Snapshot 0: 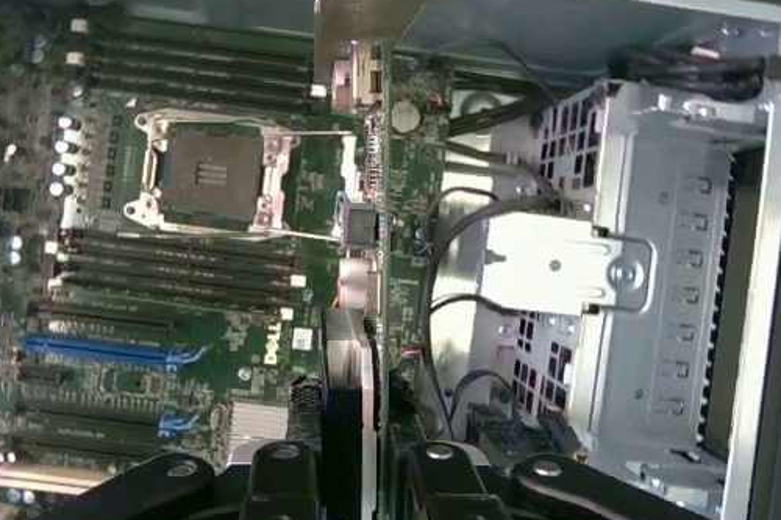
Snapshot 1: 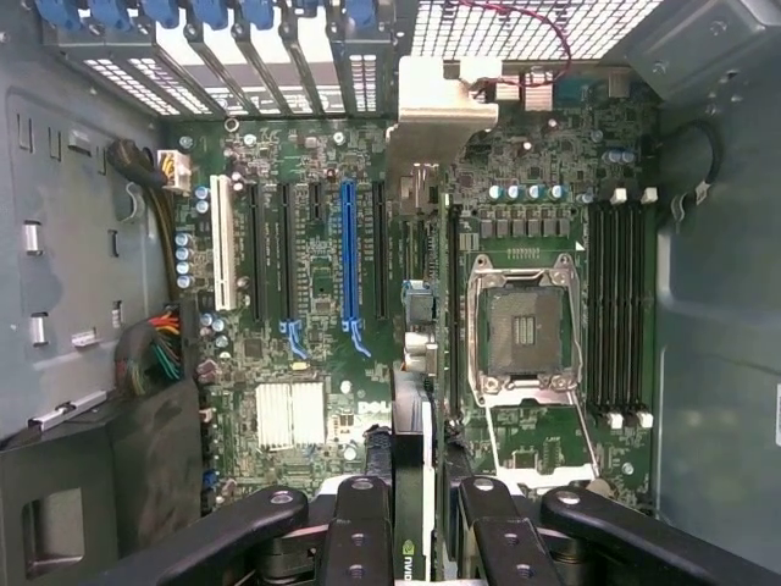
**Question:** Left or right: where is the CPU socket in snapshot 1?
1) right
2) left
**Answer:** 1

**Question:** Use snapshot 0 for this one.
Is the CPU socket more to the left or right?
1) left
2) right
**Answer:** 1

